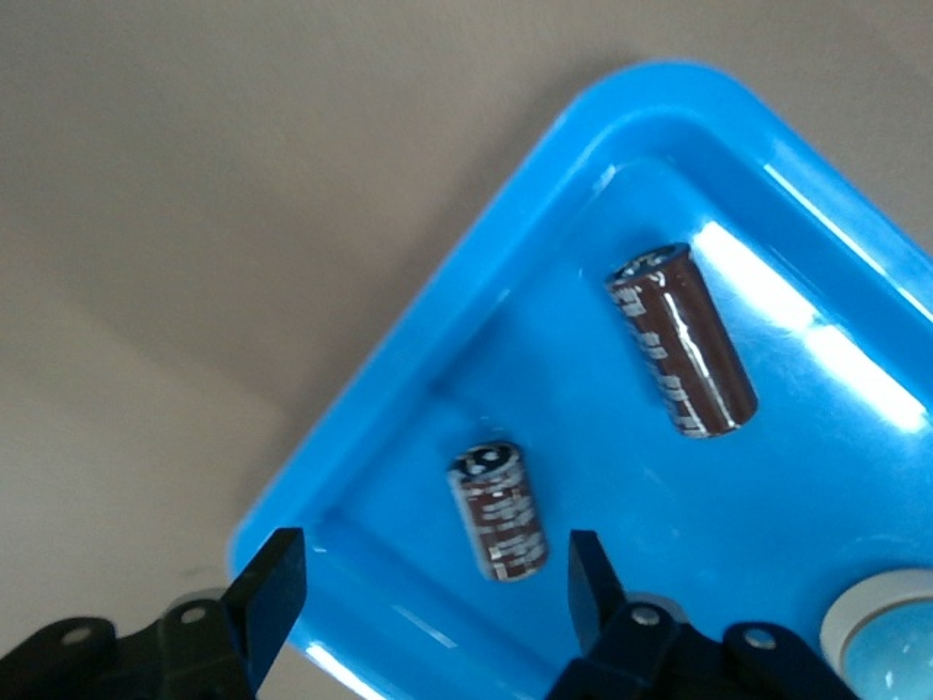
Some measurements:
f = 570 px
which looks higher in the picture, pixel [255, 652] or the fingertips The fingertips
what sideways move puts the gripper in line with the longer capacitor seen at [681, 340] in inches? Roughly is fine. 3 inches right
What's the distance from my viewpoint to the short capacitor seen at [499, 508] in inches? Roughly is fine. Approx. 8 inches
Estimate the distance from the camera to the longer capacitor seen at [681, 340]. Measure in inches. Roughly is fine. Approx. 7 inches
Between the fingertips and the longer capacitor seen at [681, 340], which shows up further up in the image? The longer capacitor seen at [681, 340]
